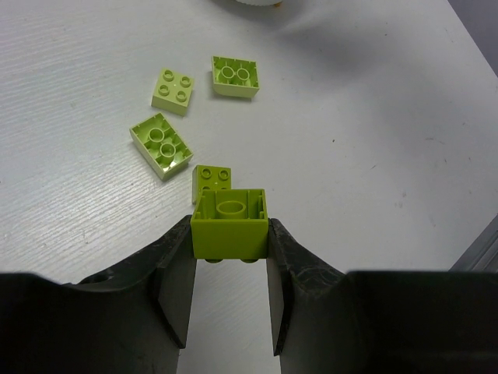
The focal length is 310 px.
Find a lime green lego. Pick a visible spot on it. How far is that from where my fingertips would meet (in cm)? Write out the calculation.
Where the fingertips would meet: at (232, 224), depth ~ 14.9 cm
Lime green lego: at (156, 139), depth ~ 26.9 cm
Ahead = object depth - fingertip depth = 26.9 - 14.9 = 12.0 cm
Right of the fingertips ~ -7.1 cm
Down from the fingertips ~ -6.1 cm
Straight-line distance = sqrt(ahead**2 + right**2 + down**2) = sqrt(12.0**2 + (-7.1)**2 + (-6.1)**2) = 15.2 cm
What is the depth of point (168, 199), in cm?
27.1
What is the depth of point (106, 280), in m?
0.071
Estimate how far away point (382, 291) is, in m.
0.033
